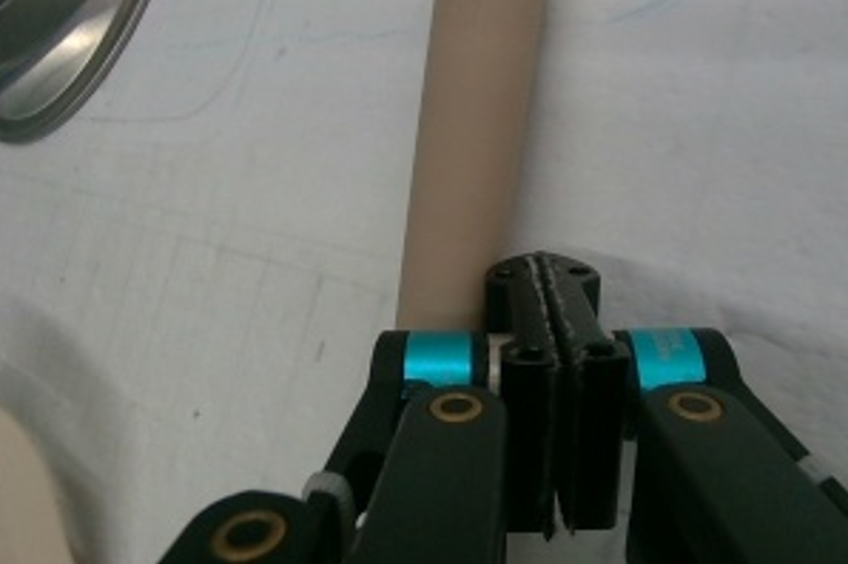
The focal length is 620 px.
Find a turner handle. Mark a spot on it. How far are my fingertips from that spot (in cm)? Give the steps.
Where the fingertips would meet: pixel (521, 319), depth: about 11.2 cm
Turner handle: pixel (468, 126), depth: about 11.2 cm
Ahead = object depth - fingertip depth = 11.2 - 11.2 = 0.0 cm
Right of the fingertips: about -1.0 cm
Down from the fingertips: about -3.5 cm
Distance = sqrt(ahead^2 + right^2 + down^2) = sqrt(0.0^2 + (-1.0)^2 + (-3.5)^2) = 3.6 cm
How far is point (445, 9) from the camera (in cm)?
11.7
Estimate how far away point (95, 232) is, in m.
0.193
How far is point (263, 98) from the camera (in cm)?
16.0
